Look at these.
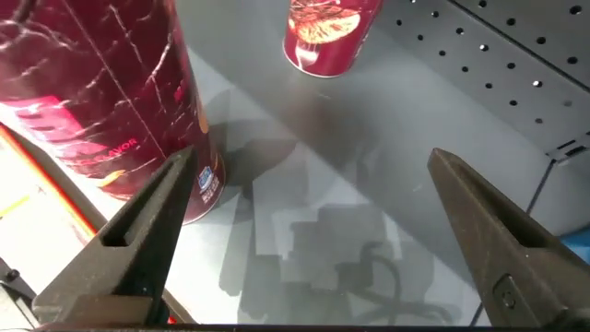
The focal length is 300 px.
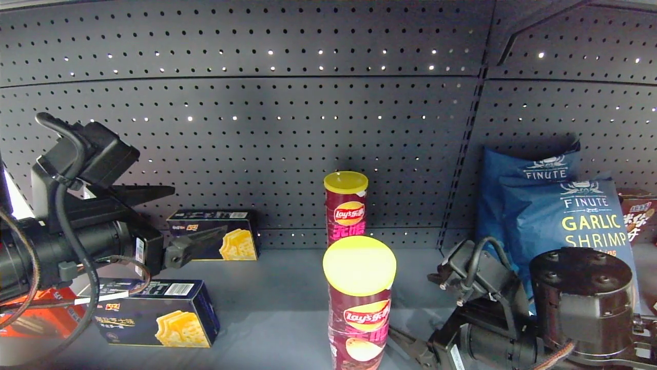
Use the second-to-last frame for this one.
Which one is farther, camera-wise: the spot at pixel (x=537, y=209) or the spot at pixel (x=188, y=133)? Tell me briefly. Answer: The spot at pixel (x=537, y=209) is further.
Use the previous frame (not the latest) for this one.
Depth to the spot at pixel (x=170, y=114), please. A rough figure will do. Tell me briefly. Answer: 111 mm, roughly.
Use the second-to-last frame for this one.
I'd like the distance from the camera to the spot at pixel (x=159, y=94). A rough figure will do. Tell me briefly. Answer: It's 99 mm away.
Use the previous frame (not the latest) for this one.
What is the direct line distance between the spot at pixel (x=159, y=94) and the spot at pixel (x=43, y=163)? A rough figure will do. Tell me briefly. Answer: About 140 mm apart.
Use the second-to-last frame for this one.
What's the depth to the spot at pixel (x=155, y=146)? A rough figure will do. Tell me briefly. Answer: 115 mm, roughly.
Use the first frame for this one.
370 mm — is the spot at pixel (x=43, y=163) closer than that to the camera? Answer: Yes
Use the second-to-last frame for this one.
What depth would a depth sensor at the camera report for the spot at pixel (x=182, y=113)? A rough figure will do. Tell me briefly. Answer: Roughly 117 mm from the viewpoint.
